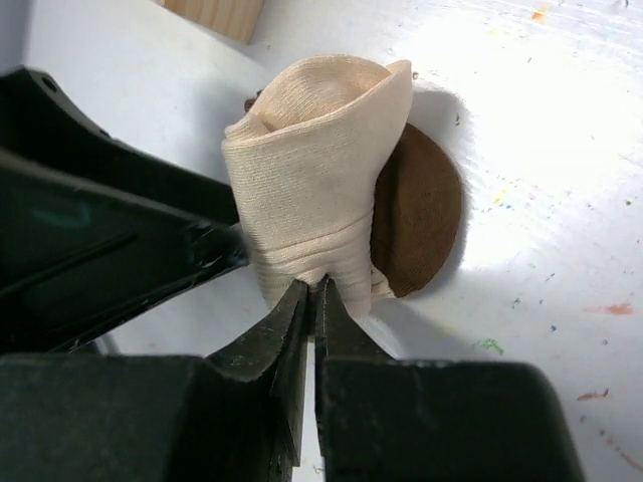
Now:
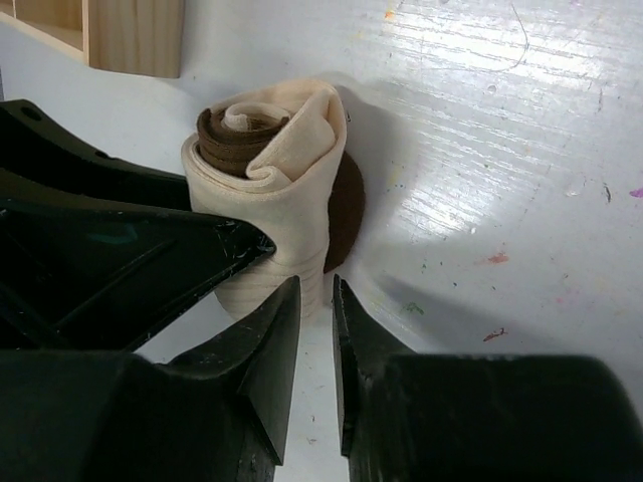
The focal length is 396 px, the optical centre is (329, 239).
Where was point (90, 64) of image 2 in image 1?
[165, 4]
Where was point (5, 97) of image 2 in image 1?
[30, 33]
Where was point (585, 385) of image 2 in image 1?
on the gripper
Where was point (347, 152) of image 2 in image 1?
[446, 158]
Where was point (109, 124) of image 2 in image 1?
[149, 80]
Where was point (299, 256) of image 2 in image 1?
moved
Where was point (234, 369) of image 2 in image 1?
on the gripper
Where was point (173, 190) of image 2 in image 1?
moved
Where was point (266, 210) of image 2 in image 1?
moved
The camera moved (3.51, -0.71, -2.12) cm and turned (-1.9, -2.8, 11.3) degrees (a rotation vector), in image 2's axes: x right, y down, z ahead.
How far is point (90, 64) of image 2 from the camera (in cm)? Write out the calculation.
Match in image 1: (165, 4)
Lens distortion: small
Corrected for the turn = (165, 4) rotated by (1.9, 2.8, -11.3) degrees = (141, 26)
Shift in x = 141 - 90 = 51 px
Pixels from centre = 141 - 329 = -188 px
Depth = (focal length * move right - pixels from centre * move ahead) / shift = (396 * 3.51 - (-188) * (-2.12)) / 51 = (1389.96 - 398.56) / 51 = 991.4 / 51 = 19.4 cm
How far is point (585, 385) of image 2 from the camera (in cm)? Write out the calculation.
Match in image 1: it moves with the camera, so can't triangulate
Depth ~ 3.2 cm
